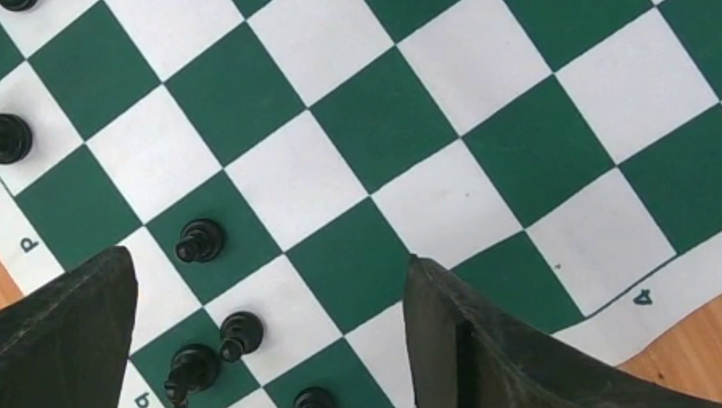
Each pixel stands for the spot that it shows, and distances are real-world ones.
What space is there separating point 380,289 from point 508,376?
0.165 meters

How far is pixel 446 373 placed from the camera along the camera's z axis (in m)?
0.107

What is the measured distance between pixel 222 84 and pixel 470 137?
87mm

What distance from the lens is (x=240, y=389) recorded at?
0.257 m

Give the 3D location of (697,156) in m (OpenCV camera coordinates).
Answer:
(0.108, -0.016, 0.234)

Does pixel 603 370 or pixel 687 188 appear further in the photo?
pixel 687 188

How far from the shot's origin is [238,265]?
24.8 centimetres

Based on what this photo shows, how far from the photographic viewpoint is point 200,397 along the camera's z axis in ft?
0.848

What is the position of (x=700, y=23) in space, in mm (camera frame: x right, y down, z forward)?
(106, -57, 227)

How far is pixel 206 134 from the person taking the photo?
0.241 meters

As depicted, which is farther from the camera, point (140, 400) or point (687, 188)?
point (140, 400)

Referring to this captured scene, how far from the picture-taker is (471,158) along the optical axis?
0.237 metres

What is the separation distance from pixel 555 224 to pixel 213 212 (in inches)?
4.66

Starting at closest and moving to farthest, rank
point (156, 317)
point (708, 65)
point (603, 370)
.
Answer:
point (603, 370)
point (708, 65)
point (156, 317)

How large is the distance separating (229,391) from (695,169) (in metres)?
0.179

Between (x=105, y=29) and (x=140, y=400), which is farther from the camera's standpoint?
(x=140, y=400)

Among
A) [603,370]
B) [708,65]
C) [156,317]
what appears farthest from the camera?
[156,317]

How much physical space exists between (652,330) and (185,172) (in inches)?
6.65

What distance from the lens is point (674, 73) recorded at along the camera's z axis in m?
0.230

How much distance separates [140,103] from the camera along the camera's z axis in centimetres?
24.0

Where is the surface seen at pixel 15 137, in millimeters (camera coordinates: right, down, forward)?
(-125, -24, 238)

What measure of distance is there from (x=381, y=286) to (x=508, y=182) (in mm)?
57

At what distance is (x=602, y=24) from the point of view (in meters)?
0.228
